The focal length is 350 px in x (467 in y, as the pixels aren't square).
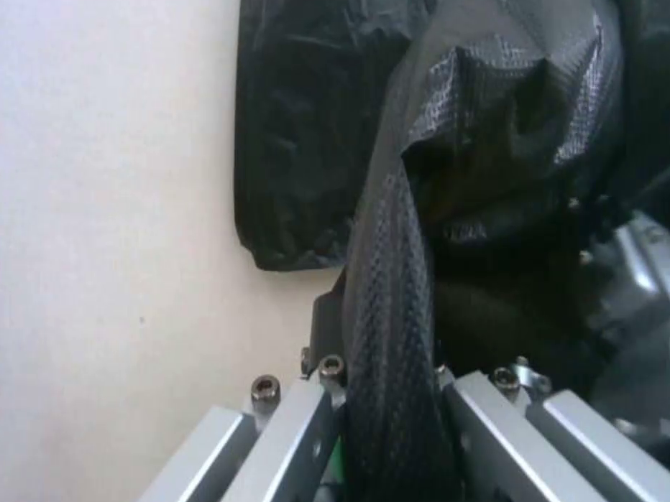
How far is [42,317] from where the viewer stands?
0.378 meters

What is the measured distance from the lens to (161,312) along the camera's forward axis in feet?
1.316

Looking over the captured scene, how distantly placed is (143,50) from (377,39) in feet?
0.716

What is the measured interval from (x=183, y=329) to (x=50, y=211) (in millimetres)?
158

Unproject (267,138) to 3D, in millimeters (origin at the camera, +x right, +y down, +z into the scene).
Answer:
(-66, -83, 349)

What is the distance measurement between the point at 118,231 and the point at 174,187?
70 millimetres

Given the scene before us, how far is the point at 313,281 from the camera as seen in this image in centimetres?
42.2

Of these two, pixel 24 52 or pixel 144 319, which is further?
pixel 144 319

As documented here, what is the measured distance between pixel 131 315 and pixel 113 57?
20.5 cm

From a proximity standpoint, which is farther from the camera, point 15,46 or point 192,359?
point 192,359

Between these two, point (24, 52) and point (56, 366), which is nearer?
point (24, 52)

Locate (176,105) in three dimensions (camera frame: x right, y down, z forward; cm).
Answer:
(-15.5, -10.6, 34.4)

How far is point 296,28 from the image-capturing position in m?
0.329

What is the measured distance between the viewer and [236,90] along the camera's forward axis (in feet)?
1.107

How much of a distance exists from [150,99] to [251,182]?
0.111 meters

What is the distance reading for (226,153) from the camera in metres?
0.368

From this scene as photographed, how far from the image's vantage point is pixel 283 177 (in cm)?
36.0

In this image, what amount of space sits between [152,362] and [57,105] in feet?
0.732

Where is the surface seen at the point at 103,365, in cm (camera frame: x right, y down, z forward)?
(-27.0, 10.1, 40.6)

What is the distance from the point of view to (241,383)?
439mm

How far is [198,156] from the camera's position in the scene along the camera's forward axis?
36.3 cm
